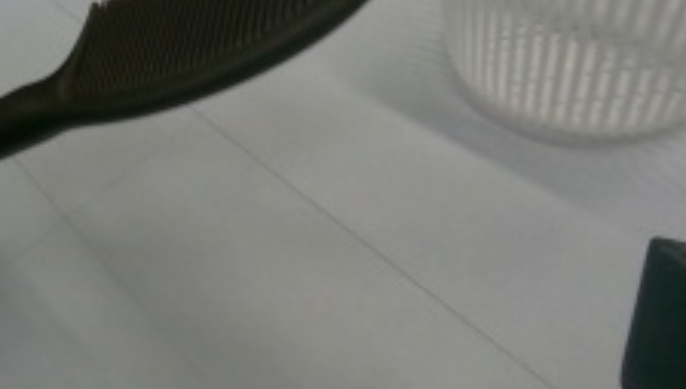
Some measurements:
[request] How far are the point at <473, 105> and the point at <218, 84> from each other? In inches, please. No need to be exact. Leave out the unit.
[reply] 8
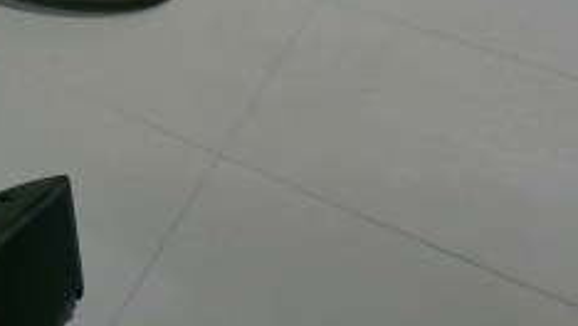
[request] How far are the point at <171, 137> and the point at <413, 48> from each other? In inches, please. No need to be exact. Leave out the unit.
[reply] 4
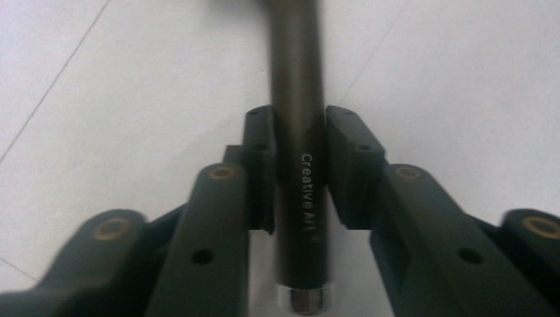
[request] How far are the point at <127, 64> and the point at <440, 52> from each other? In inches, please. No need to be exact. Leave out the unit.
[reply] 5
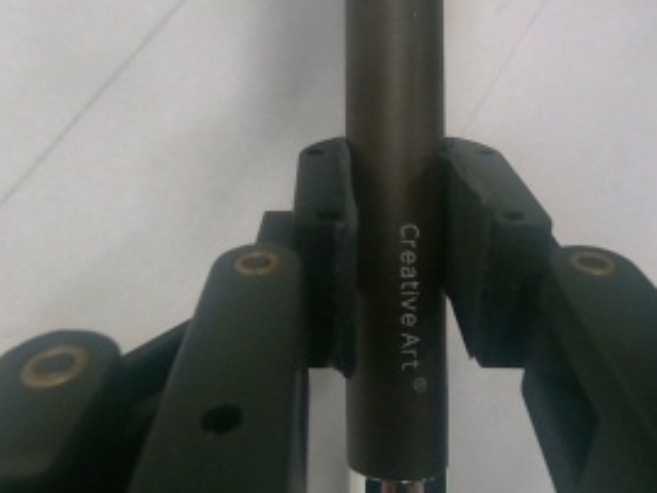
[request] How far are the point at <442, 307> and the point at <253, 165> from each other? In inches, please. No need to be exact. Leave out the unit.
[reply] 3
